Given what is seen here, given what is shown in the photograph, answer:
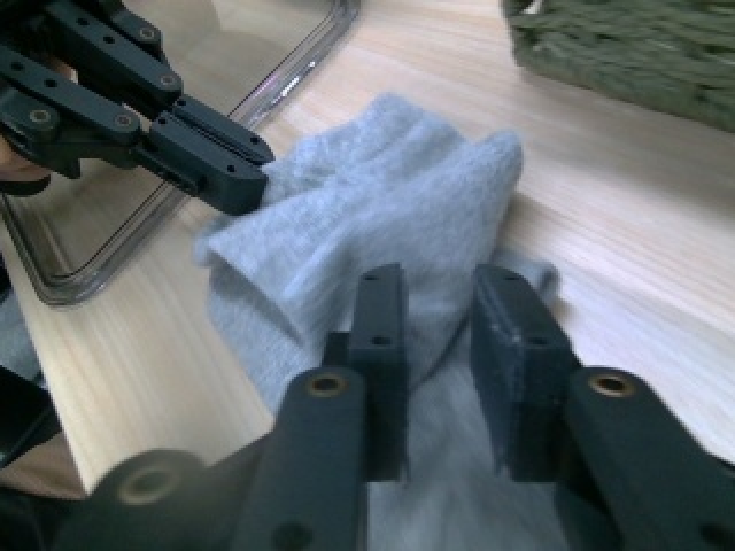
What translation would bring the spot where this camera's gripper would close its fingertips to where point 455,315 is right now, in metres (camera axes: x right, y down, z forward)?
(0.005, 0.001, 0.002)

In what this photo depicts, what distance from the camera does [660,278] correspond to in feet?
0.377

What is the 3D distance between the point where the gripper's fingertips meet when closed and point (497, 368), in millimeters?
33

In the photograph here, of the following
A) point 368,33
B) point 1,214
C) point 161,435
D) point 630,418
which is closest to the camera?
point 630,418

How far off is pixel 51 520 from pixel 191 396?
16.6cm

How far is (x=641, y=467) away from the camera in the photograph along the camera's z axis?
0.052m

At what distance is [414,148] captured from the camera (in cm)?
14.6

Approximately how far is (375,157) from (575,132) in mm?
60

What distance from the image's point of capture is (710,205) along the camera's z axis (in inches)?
4.63

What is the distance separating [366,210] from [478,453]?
7.1 cm

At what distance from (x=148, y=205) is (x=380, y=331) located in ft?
0.586

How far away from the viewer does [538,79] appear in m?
0.162

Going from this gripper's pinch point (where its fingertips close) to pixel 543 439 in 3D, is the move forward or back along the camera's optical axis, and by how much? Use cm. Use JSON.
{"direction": "back", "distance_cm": 4.0}

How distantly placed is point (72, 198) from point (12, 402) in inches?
11.70

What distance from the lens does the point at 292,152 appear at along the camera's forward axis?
6.92 inches

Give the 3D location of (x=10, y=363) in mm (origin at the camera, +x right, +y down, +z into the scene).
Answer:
(-988, 246, 1424)

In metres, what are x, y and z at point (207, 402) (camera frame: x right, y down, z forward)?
(-0.050, 0.040, 0.160)

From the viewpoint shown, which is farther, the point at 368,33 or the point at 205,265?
the point at 368,33

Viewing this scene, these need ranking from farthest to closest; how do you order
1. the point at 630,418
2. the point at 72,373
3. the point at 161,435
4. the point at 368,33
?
the point at 368,33
the point at 72,373
the point at 161,435
the point at 630,418

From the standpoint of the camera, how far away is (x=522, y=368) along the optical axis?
0.233 ft

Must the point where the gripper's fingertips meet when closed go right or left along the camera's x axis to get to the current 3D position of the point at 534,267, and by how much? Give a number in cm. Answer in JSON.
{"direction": "right", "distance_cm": 2.9}

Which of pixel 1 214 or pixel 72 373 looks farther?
pixel 1 214

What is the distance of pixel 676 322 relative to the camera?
0.109 m

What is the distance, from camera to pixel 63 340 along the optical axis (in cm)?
20.9

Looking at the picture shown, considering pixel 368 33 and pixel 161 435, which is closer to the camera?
pixel 161 435

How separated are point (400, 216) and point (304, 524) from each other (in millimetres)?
91

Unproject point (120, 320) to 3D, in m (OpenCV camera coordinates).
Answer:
(-0.096, 0.018, 0.199)
